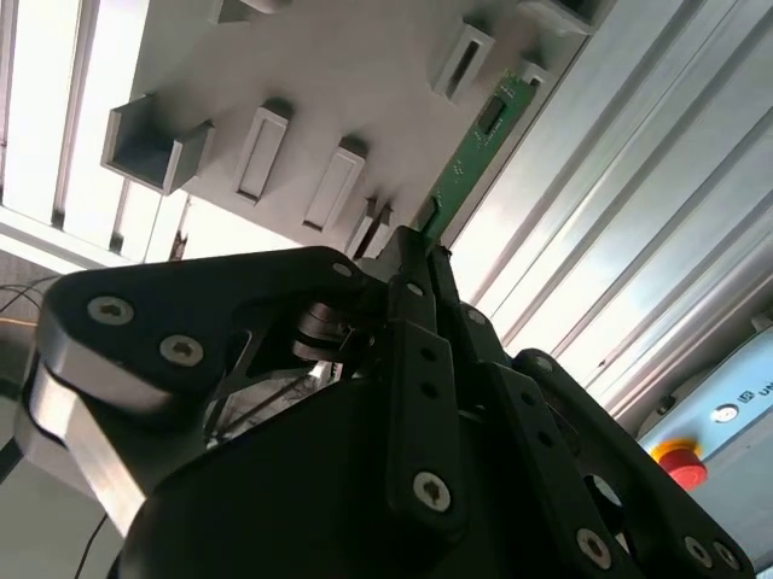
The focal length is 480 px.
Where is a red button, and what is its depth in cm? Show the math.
Location: (680, 463)
Opposite edges: (669, 451), (700, 482)
Size in pixels = sqrt((700 - 669)^2 + (482 - 451)^2) = 44 px
True size ≈ 3.0 cm
Depth = focal length * true size / size in pixels = 480 * 3.0 / 44 = 32.7 cm
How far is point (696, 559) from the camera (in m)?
0.080
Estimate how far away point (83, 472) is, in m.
0.074
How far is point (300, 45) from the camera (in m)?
0.251
